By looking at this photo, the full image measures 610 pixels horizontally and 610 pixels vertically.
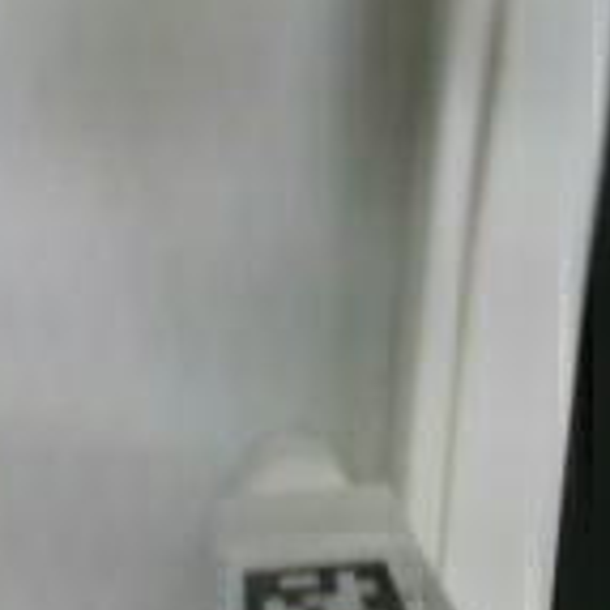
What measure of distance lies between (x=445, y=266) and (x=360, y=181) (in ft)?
0.074

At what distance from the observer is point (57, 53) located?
145 millimetres

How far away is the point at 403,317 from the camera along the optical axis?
132 mm

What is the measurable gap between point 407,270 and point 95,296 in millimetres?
61

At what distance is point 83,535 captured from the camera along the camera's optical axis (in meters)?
0.131

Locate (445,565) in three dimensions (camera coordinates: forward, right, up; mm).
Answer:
(134, 28, -29)

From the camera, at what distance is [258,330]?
0.133 metres

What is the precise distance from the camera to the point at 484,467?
0.134m

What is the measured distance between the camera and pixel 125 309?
0.133 metres

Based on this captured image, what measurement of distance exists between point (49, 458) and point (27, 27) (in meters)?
0.053

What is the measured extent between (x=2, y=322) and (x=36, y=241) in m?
0.011

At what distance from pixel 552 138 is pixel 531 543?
45 millimetres

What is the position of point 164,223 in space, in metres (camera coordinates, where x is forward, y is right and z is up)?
(0.147, -0.031, 0.010)

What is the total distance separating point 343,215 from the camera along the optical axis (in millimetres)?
142

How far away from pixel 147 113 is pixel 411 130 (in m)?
0.057

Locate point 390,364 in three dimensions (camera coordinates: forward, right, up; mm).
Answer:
(132, 17, -7)

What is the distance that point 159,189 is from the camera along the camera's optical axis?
0.147 metres

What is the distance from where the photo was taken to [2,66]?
5.68 inches
